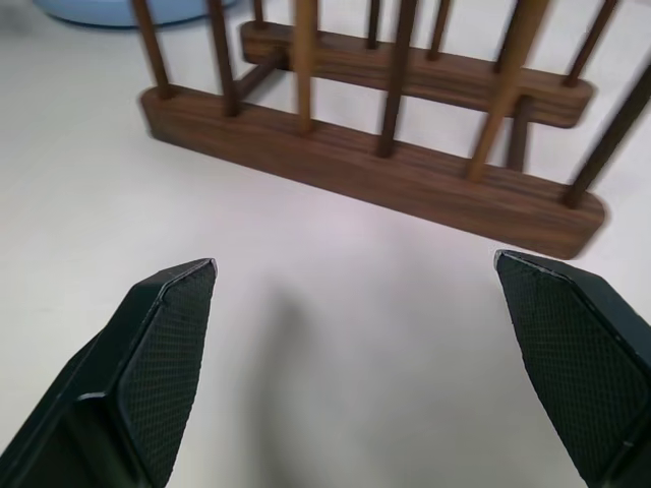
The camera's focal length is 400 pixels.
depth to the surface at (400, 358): 5 inches
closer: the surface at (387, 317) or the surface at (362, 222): the surface at (387, 317)
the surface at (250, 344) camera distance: 5 inches
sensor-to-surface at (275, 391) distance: 5 inches
